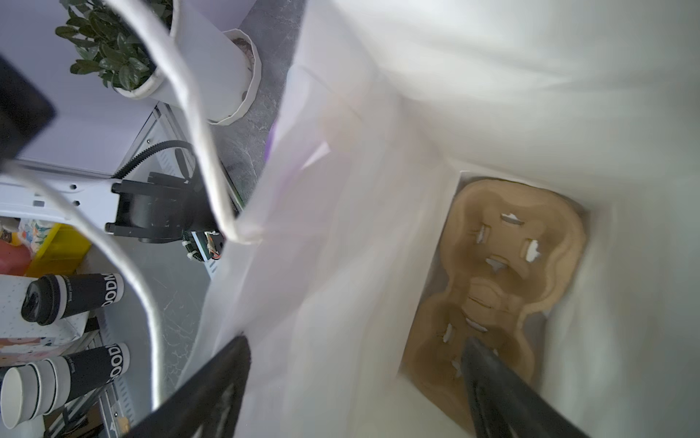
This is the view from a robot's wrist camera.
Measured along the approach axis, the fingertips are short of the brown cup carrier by 9.8 cm.
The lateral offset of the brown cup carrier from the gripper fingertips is 12.5 cm right.
